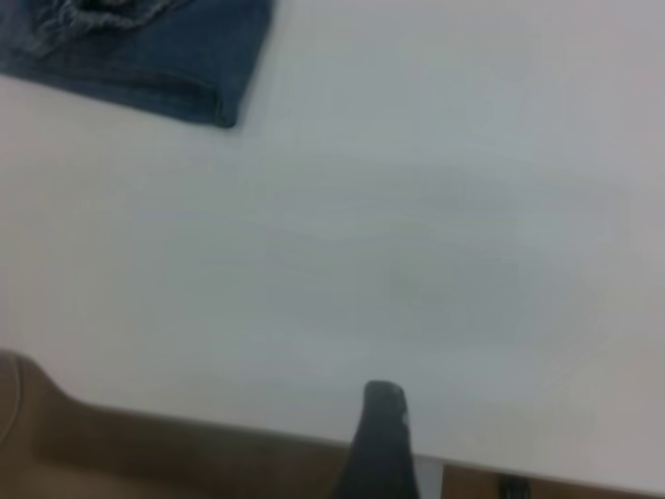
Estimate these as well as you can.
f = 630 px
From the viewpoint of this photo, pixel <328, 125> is 489 millimetres away.
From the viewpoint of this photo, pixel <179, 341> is 429 millimetres away.
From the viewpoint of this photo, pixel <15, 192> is 481 millimetres away.
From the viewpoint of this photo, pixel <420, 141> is 479 millimetres away.
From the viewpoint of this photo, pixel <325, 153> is 479 millimetres away.
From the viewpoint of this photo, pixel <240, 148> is 484 millimetres away.
